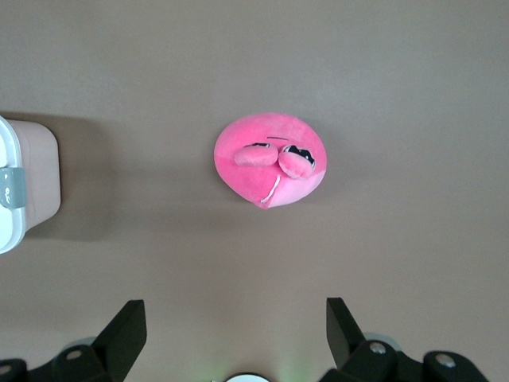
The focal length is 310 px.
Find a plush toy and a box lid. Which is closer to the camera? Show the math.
Plush toy: at (269, 155), depth ≈ 42.0 cm
Box lid: at (13, 185), depth ≈ 47.6 cm
Depths: 42.0 < 47.6
Closer to the camera: plush toy
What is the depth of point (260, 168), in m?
0.46
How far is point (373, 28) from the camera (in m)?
0.54
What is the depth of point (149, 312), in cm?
68.6
